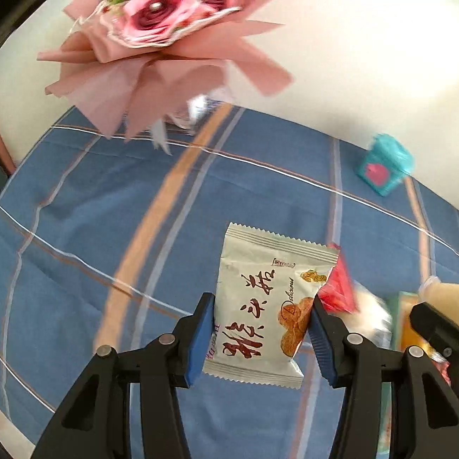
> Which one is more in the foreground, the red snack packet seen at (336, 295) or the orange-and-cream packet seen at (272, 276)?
the orange-and-cream packet
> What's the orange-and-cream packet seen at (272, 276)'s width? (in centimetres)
around 4.7 centimetres
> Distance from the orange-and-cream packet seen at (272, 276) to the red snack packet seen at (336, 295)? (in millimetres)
around 115 millimetres
